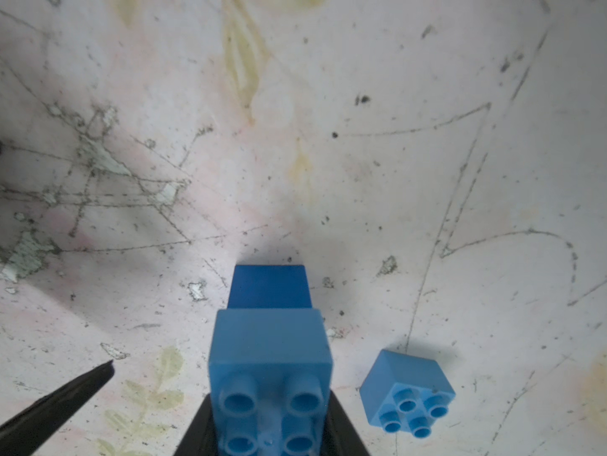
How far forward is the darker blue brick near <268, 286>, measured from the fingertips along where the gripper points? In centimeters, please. about 3.3 centimeters
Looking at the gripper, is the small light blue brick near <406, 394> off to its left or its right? right
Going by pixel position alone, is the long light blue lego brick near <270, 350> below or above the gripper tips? above
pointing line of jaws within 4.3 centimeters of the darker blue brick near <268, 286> yes
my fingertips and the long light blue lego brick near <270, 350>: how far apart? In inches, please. about 1.4 inches
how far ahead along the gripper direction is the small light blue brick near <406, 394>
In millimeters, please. about 30 millimeters
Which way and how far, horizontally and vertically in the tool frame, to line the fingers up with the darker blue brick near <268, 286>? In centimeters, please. 0.1 centimeters to the right / 2.4 centimeters up
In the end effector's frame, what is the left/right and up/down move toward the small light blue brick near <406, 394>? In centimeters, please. 6.7 centimeters to the right / 3.0 centimeters down
